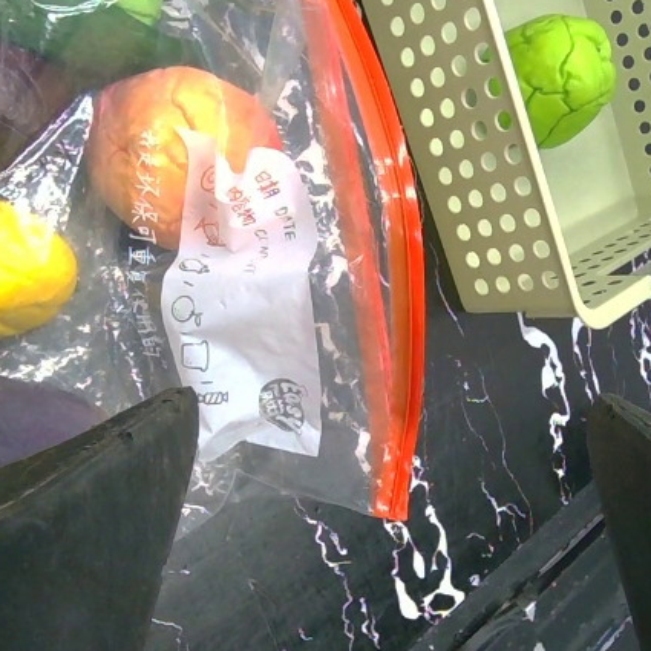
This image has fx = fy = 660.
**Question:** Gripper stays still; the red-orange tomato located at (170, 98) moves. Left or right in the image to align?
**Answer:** right

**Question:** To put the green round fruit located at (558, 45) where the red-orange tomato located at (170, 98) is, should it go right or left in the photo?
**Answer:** left

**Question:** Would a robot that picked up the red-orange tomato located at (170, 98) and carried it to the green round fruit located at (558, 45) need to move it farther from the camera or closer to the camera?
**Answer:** farther

